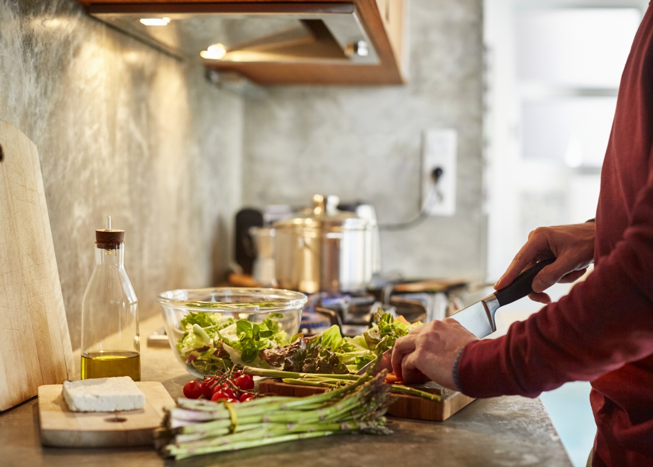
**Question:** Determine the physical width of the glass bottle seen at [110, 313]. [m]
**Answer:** Approximately 0.07 metres

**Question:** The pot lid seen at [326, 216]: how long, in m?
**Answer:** Approximately 0.19 metres

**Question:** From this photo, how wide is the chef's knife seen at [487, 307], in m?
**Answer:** Approximately 0.04 metres

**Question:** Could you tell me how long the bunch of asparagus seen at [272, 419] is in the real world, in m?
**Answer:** Approximately 0.26 metres

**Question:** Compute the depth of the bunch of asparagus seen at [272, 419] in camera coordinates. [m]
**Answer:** Approximately 1.16 metres

